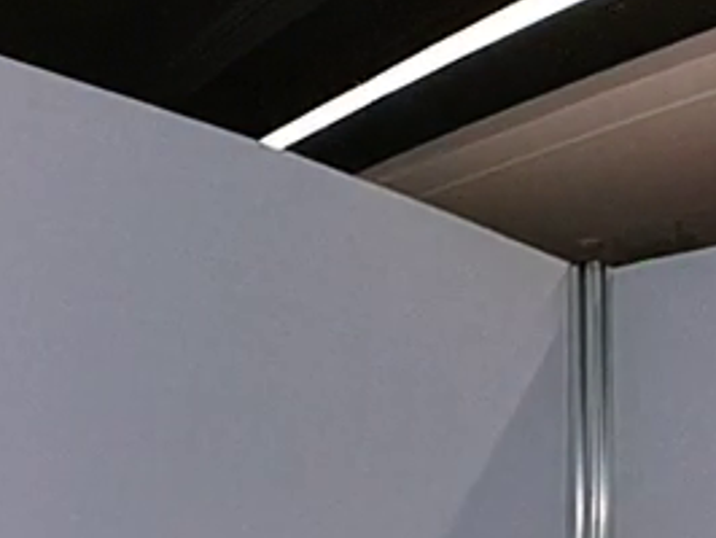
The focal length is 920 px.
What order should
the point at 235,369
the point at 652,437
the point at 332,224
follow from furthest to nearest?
1. the point at 652,437
2. the point at 332,224
3. the point at 235,369

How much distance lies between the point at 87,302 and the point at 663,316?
1.654 ft

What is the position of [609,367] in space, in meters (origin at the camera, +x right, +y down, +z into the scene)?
(0.231, 0.089, 0.818)

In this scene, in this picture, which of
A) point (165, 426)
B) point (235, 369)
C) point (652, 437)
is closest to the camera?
point (165, 426)

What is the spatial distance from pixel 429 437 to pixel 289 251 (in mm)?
180

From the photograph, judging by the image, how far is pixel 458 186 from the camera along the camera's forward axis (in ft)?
11.312

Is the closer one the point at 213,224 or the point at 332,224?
the point at 213,224

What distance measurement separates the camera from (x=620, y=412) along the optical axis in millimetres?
800

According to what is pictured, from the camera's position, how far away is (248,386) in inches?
23.53

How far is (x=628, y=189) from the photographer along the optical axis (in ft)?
10.891

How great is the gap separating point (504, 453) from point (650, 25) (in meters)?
2.202

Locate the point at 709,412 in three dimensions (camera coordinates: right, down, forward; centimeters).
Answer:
(29.6, 11.8, 72.8)

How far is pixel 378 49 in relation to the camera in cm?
307.1

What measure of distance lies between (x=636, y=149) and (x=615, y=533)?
7.992 feet

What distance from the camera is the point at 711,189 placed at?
10.552 feet

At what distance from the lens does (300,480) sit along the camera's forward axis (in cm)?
60.8

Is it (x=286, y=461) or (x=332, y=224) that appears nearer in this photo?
(x=286, y=461)

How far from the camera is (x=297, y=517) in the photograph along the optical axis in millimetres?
600

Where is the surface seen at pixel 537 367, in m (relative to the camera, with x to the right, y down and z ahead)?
(0.156, 0.085, 0.786)

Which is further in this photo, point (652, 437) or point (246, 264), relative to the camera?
point (652, 437)

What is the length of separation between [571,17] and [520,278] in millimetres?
2288

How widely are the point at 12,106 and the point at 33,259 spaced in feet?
0.311

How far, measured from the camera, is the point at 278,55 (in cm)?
353.6
